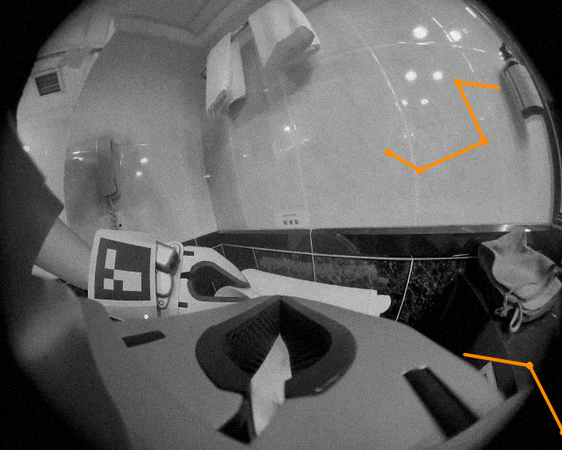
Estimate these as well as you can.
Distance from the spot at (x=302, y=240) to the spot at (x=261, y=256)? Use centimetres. 17.9
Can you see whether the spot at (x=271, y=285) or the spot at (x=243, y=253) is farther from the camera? spot at (x=243, y=253)
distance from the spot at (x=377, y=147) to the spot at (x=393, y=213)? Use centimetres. 12.7
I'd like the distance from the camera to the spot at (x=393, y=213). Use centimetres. 20.7
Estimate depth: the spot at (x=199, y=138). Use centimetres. 47.9
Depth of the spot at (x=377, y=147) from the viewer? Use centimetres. 19.1
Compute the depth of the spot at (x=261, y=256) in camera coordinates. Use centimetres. 45.1
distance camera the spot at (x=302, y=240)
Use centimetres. 33.9
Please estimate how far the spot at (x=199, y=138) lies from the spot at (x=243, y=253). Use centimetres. 55.9
